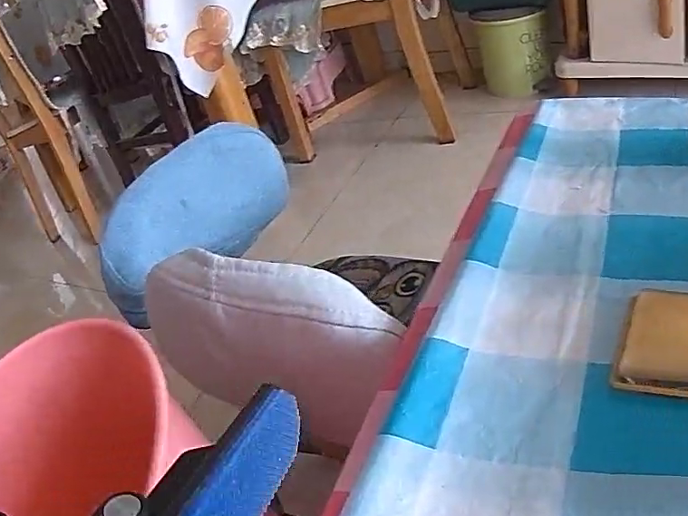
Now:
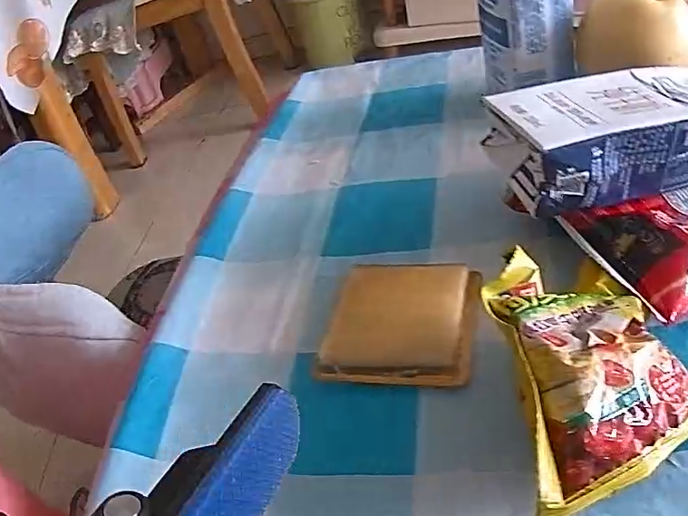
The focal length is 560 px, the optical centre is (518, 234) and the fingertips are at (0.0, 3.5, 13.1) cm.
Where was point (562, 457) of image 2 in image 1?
out of view
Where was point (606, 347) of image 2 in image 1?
out of view
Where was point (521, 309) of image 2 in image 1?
out of view
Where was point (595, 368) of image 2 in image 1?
out of view
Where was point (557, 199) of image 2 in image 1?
out of view
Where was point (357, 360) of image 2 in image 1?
[658, 374]
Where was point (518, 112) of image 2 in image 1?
out of view
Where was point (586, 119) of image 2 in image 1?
out of view
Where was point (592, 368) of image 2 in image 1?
out of view
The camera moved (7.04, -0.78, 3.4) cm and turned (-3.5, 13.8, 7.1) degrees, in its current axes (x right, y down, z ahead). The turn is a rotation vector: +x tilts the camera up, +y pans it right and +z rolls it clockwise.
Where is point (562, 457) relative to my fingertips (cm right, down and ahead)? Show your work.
Same point in image 1: out of view, so can't triangulate
Depth by eye ≈ 14.6 cm
Right of the camera ≈ 1.2 cm
Down from the camera ≈ 6.2 cm
Offset = (right, down, depth) - fingertips = (1.2, 6.2, 14.6) - (0.0, 3.5, 13.1) = (1.2, 2.7, 1.5) cm
Between the fingers? no
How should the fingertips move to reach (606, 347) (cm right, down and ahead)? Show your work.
Same point in image 1: out of view, so can't triangulate
Depth by eye ≈ 16.4 cm
Right of the camera ≈ 2.7 cm
Down from the camera ≈ 3.4 cm
Offset = (right, down, depth) - fingertips = (2.7, 3.4, 16.4) - (0.0, 3.5, 13.1) = (2.7, -0.1, 3.3) cm
Between the fingers? no
